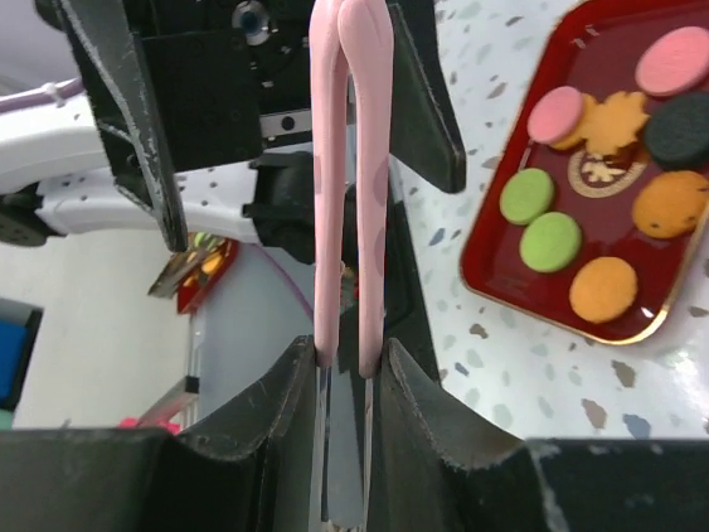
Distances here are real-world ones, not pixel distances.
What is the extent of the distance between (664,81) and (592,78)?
0.063 metres

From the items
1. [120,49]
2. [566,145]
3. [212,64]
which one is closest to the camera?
[120,49]

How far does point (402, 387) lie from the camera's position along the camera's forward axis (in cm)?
9.9

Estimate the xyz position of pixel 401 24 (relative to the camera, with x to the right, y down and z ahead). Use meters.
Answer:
(0.015, -0.078, 0.162)

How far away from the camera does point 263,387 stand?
9.9 centimetres

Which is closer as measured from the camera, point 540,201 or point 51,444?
point 51,444

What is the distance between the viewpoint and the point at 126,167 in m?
0.187

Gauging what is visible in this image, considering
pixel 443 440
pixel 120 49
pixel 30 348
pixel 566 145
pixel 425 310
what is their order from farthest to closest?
pixel 30 348 → pixel 425 310 → pixel 566 145 → pixel 120 49 → pixel 443 440

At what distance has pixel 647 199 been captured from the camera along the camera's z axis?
0.308 metres

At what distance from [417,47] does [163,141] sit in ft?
0.277

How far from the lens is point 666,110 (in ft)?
1.013

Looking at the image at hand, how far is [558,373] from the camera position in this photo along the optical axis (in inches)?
13.04

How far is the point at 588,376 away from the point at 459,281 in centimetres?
14.2

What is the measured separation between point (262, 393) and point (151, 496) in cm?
6.5

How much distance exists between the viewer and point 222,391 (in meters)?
0.749

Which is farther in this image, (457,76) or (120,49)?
(457,76)

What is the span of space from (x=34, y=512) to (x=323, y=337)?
9.8 centimetres

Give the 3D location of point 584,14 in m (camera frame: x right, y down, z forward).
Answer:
(0.178, -0.194, 0.388)

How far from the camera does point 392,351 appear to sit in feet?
0.411

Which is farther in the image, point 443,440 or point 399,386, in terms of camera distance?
point 399,386

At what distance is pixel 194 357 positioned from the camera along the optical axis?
0.883 meters

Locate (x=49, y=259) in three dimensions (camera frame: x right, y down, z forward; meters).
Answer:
(-1.418, -0.032, 2.285)

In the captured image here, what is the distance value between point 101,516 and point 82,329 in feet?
8.359
